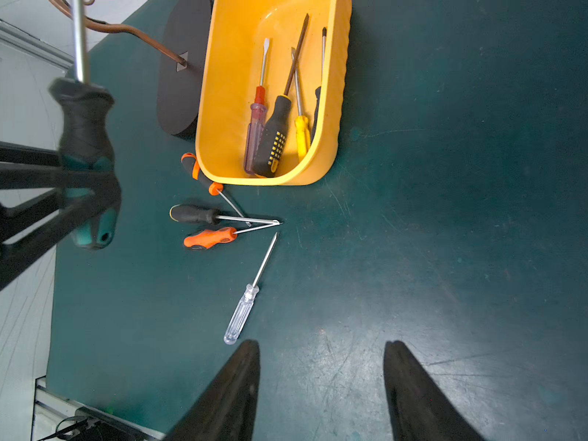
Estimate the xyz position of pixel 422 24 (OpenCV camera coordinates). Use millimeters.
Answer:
(133, -190, 245)

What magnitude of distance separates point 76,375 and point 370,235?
613 millimetres

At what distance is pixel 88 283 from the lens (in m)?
0.523

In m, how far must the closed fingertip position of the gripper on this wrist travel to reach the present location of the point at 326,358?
0.190

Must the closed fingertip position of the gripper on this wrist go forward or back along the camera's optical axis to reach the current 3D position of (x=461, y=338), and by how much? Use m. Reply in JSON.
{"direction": "forward", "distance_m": 0.108}

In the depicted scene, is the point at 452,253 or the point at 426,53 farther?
the point at 426,53

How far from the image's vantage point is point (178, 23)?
433 mm

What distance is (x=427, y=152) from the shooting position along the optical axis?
0.757 ft

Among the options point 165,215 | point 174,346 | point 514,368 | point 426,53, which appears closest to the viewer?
point 514,368

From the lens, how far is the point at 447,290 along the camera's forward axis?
0.695 feet

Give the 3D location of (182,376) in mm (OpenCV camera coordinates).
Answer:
(-156, 205, 364)

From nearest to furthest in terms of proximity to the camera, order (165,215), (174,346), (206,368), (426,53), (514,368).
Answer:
(514,368)
(426,53)
(206,368)
(174,346)
(165,215)

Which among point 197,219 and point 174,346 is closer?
point 197,219

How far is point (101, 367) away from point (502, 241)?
24.67 inches

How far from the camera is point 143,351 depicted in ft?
1.356

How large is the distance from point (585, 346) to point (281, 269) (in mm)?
265

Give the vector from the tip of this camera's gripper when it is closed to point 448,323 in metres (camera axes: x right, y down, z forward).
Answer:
(0.129, 0.035, 0.114)

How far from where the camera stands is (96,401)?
0.463 metres

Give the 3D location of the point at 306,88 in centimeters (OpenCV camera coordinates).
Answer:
(1.7, -15.3, 30.3)

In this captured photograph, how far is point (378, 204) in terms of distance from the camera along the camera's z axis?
25.0cm

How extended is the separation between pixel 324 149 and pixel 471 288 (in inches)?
6.91

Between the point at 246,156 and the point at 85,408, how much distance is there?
526 mm

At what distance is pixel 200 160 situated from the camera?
0.293m

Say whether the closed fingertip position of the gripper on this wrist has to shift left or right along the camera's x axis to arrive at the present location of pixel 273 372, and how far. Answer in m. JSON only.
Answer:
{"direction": "left", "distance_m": 0.030}

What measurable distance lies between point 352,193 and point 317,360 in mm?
172

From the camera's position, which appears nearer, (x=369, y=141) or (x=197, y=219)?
(x=369, y=141)

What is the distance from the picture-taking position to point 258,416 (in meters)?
0.296
